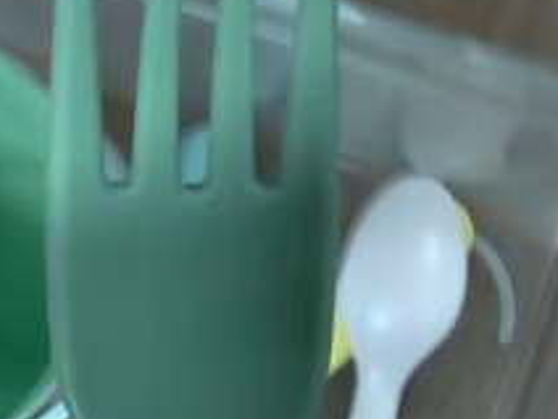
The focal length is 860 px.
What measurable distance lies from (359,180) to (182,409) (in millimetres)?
174

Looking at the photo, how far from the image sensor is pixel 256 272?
8.6 centimetres

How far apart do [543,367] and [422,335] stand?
36mm

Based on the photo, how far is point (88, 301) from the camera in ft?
0.276

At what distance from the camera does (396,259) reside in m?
0.239

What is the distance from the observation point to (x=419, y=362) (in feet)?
0.810

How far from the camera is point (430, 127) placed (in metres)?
0.252

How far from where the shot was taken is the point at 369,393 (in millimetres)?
242

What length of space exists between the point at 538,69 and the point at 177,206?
18.9 centimetres

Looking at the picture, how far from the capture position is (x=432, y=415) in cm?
24.6

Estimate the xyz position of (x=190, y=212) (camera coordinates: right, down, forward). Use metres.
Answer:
(-0.009, 0.000, 0.085)

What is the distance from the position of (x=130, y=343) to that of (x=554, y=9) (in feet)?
0.665

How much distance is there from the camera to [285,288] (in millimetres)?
87

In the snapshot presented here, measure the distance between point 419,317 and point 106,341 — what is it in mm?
167

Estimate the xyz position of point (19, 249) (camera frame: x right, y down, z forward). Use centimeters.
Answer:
(-5.6, 0.9, 18.1)

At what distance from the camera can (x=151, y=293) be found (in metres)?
0.084

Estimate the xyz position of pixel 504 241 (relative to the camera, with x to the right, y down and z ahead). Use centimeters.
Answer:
(6.3, 1.0, 24.9)

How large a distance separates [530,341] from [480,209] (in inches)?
1.57
